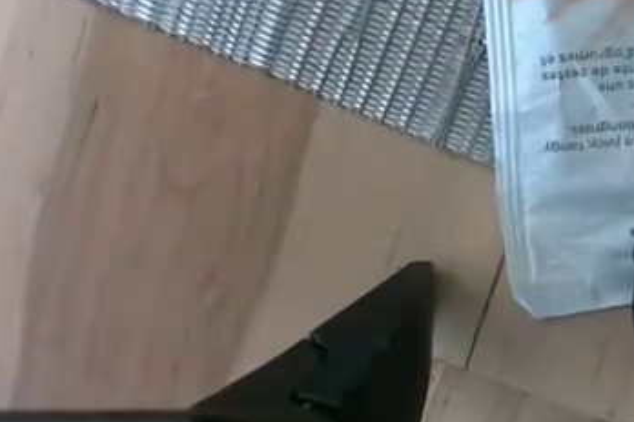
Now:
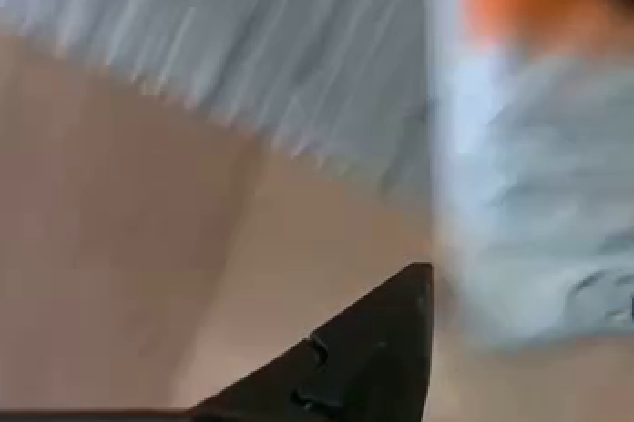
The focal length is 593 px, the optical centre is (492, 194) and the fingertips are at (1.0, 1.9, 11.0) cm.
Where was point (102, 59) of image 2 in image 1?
[175, 24]
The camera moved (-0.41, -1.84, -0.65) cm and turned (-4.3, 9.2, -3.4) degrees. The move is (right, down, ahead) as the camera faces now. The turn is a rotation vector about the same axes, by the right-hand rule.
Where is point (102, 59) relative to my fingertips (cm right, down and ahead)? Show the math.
Same point in image 1: (175, 24)
Lens distortion: small
Corrected for the turn = (175, 24) rotated by (4.3, -9.2, 3.4) degrees = (42, -72)
Parallax in y = -72 - 59 = -131 px
Pixels from centre = -72 - 194 = -266 px
Depth = (focal length · move down - pixels from centre · move ahead) / parallax = (593 · (-1.84) - (-266) · (-0.65)) / (-131) = (-1091.12 - 172.9) / (-131) = -1264.02 / (-131) = 9.6 cm
Right of the camera = (x - centre x) · depth / focal length = (102 - 492) · 9.6 / 593 = -6.3 cm
Down from the camera = (y - centre y) · depth / focal length = (59 - 194) · 9.6 / 593 = -2.2 cm
Offset = (right, down, depth) - fingertips = (-6.3, -2.2, 9.6) - (1.0, 1.9, 11.0) = (-7.3, -4.1, -1.4) cm
Between the fingers? no
